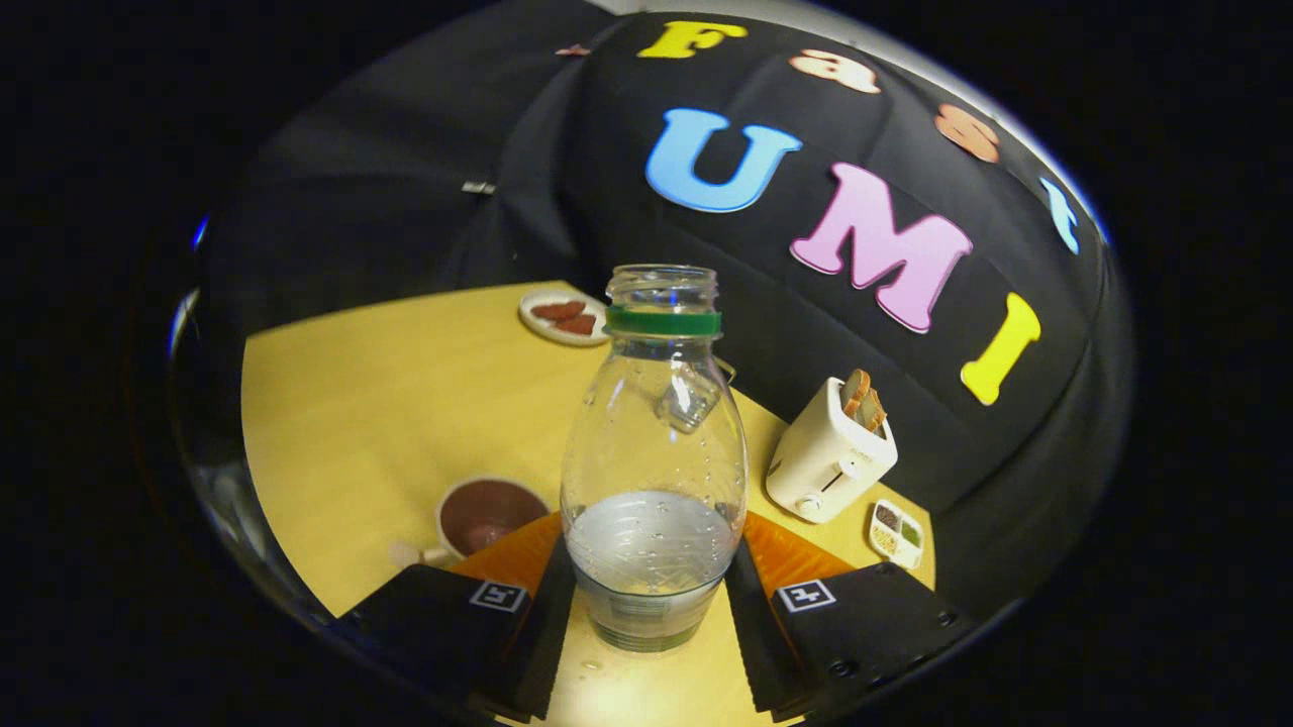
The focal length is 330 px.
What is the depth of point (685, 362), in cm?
9.0
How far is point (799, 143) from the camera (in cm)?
47.6
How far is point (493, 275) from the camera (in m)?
0.907
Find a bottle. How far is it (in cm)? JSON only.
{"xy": [653, 468], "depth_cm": 8.8}
